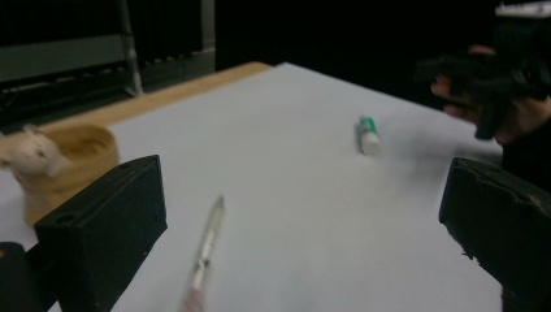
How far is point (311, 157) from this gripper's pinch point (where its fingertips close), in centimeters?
29.1

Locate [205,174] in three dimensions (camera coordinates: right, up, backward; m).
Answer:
(-0.085, -0.023, -0.347)

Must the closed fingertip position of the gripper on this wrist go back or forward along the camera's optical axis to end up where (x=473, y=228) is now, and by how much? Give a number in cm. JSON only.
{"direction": "back", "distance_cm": 3.9}

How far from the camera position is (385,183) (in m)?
0.371

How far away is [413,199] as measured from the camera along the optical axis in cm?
35.1

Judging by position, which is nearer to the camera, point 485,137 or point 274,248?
point 274,248

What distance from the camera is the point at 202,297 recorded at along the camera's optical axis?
8.83 inches

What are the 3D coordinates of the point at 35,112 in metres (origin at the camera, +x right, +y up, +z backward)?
(-1.331, 0.244, -1.554)

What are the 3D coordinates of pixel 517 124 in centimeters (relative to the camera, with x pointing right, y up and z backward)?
(31.3, 4.2, -36.1)

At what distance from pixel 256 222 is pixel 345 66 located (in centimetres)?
89.9

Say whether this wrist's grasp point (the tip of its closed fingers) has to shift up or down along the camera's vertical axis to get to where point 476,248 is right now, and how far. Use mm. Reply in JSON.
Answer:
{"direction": "down", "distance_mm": 17}

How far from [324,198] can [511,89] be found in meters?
0.227

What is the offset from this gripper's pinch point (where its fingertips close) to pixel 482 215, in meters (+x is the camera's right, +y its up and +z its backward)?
(0.043, -0.008, 0.042)

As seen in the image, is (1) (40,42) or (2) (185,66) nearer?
(1) (40,42)

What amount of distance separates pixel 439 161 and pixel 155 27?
2.414 m

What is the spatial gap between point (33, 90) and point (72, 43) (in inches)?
22.30

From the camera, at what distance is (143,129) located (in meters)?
0.414

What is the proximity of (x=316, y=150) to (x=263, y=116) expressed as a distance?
12.3 centimetres

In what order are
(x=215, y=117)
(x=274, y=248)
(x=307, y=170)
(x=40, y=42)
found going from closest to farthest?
(x=274, y=248) < (x=307, y=170) < (x=215, y=117) < (x=40, y=42)

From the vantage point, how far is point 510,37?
0.333 meters

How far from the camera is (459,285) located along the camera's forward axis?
25.8cm

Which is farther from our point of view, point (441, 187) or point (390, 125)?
point (390, 125)

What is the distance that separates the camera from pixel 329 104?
1.835 feet

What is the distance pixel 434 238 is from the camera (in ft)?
0.991

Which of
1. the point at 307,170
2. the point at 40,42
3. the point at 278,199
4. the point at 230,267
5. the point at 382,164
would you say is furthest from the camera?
the point at 40,42

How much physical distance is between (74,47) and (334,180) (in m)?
1.706

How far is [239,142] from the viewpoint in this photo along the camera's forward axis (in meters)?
0.415
